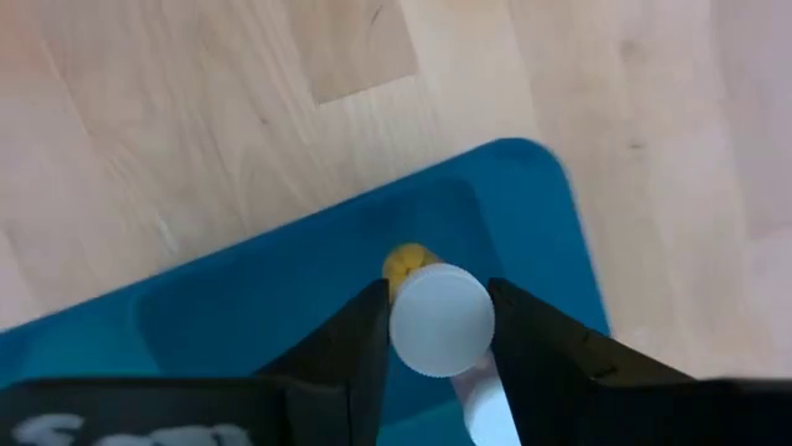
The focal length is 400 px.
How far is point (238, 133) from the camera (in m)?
0.170
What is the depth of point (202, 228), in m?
0.173
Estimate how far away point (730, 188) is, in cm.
19.8
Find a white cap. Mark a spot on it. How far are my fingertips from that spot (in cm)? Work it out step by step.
Where the fingertips would meet: at (437, 293), depth ~ 10.9 cm
White cap: at (443, 311), depth ~ 9.6 cm
Forward = object depth - fingertip depth = 9.6 - 10.9 = -1.3 cm
Right of the fingertips ~ 0.0 cm
Down from the fingertips ~ 0.2 cm
Total distance = sqrt(forward**2 + right**2 + down**2) = sqrt((-1.3)**2 + 0.0**2 + 0.2**2) = 1.3 cm
